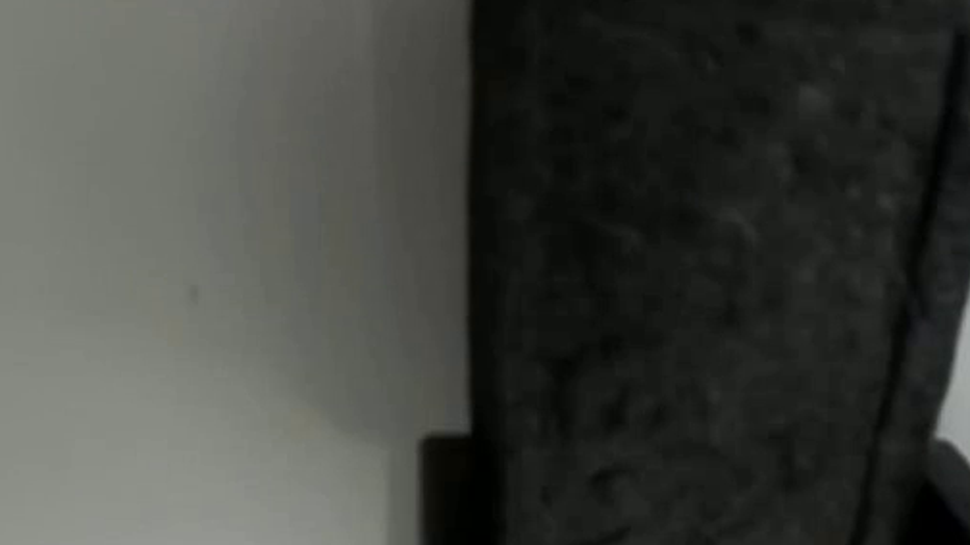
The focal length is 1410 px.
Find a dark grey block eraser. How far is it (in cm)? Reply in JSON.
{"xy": [751, 2], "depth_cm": 12.6}
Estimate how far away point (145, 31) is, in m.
0.16
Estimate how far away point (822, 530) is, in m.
0.15
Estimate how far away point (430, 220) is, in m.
0.17
